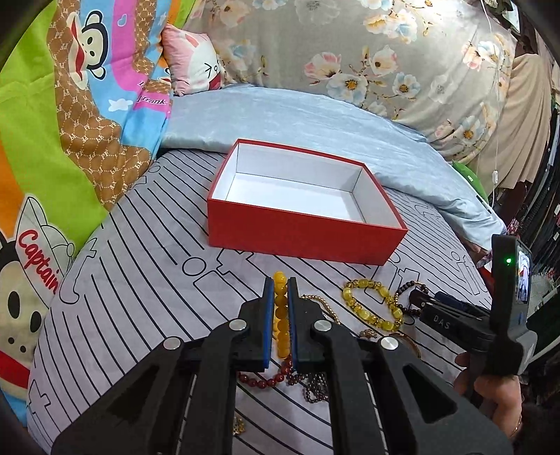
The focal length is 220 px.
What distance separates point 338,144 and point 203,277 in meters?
0.454

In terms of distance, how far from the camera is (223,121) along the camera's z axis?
1.542ft

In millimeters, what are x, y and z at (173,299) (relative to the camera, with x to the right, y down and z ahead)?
(-101, 68, 178)

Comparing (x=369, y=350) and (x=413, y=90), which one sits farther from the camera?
(x=413, y=90)

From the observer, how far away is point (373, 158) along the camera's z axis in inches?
19.23

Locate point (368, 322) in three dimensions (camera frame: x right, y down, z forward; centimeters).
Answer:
(9.5, 10.2, 20.1)

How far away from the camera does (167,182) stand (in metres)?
0.309

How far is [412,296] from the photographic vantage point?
0.715 ft

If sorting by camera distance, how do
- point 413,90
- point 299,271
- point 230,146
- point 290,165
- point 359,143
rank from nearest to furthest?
1. point 299,271
2. point 290,165
3. point 230,146
4. point 359,143
5. point 413,90

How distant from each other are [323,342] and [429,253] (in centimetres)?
33.6

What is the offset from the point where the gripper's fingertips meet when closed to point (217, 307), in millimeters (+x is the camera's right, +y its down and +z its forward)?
(-58, 39, 54)

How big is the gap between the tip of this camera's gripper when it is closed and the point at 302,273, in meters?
0.108

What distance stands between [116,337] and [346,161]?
404 mm

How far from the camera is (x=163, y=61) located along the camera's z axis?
0.573 meters

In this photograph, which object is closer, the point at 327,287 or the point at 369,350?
the point at 369,350

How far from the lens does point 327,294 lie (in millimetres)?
218

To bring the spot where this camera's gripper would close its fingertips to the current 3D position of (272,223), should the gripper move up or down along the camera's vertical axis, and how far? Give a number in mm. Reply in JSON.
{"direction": "up", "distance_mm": 38}

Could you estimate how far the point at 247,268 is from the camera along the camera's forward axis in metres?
0.224

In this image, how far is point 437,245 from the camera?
1.059 ft

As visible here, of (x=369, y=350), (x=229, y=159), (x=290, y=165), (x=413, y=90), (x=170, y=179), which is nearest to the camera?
(x=369, y=350)

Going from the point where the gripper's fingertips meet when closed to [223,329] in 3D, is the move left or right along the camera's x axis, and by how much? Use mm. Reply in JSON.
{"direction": "left", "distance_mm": 20}

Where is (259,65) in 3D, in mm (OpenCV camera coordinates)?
(-107, -826, 870)

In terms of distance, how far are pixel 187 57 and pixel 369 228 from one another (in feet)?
2.965

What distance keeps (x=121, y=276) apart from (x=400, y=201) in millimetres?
502

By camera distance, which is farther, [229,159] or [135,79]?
[135,79]

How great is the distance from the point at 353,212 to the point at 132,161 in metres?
0.409

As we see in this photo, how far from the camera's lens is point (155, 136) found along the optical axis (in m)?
0.356
